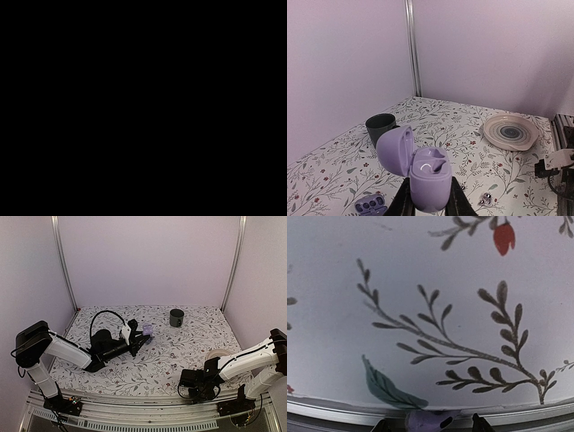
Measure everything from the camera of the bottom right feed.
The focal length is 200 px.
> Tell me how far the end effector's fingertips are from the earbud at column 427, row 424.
14 mm away.
